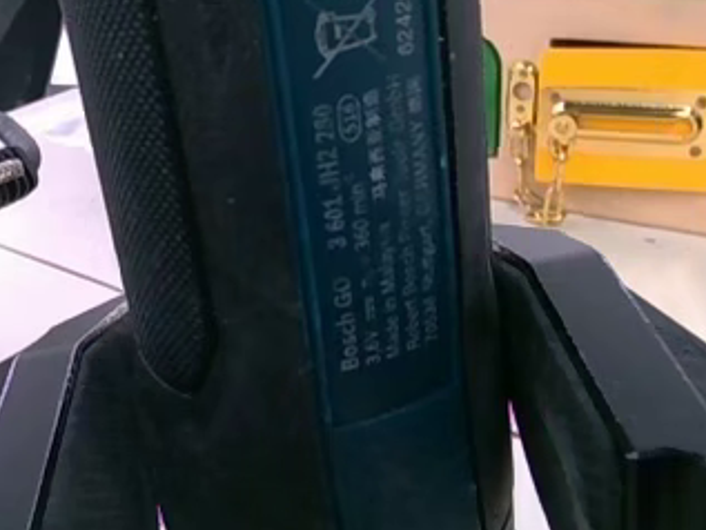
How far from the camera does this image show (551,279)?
7.9 cm

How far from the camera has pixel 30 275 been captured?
0.422 metres

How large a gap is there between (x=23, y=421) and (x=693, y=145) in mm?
418

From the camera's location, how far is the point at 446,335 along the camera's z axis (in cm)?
7.7

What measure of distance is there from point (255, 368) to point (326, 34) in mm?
28

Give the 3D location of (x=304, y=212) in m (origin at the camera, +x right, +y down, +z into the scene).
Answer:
(-0.004, -0.004, 0.067)

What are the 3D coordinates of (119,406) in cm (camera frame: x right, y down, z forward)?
(-2.3, 1.4, 8.3)

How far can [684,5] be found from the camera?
415 millimetres

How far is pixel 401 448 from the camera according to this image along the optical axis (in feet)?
0.256

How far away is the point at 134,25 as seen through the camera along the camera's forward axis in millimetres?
65

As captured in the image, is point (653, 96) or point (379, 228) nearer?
point (379, 228)

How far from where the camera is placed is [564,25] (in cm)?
43.3

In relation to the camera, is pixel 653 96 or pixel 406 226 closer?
pixel 406 226

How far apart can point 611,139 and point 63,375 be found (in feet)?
1.328

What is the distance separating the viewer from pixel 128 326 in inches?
3.38

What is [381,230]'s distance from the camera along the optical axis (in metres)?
0.070

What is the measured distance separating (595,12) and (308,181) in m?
0.395

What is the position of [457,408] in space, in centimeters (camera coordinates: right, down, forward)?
(0.9, 1.3, 8.0)

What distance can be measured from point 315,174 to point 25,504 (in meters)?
0.033

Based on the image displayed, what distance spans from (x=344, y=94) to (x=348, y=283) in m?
0.015
